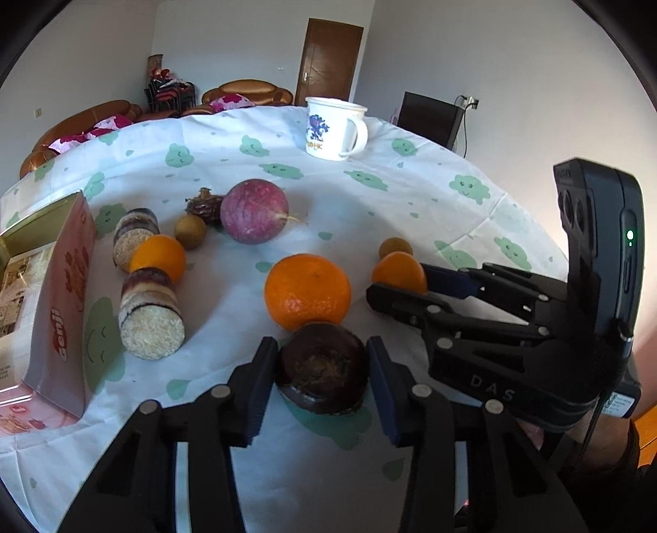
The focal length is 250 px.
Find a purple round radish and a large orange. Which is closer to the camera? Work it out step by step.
Purple round radish: pixel (253, 211), depth ≈ 16.2 cm
Large orange: pixel (308, 291), depth ≈ 12.2 cm
Comparison: 12.2 < 16.2
Closer to the camera: large orange
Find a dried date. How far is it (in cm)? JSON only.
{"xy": [203, 205], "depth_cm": 18.4}
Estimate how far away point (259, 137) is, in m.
0.367
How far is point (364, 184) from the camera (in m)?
0.314
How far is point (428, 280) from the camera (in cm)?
16.7
